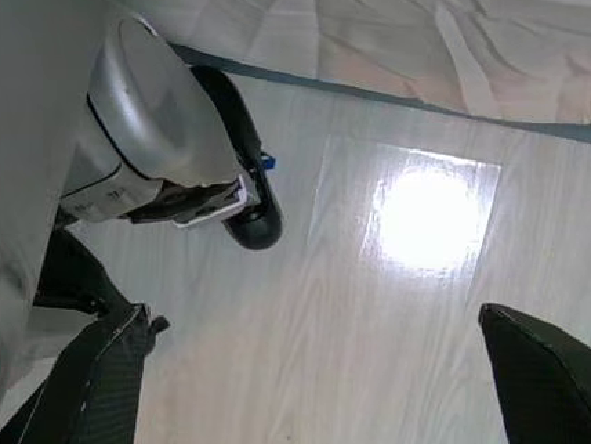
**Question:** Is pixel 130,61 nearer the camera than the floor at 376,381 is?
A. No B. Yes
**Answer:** B

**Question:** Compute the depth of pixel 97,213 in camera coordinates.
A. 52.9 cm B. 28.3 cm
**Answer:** B

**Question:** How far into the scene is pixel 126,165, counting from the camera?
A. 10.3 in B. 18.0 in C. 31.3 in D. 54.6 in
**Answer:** A

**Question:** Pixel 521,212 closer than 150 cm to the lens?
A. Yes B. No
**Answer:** A

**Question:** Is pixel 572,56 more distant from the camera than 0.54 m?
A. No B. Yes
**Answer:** A

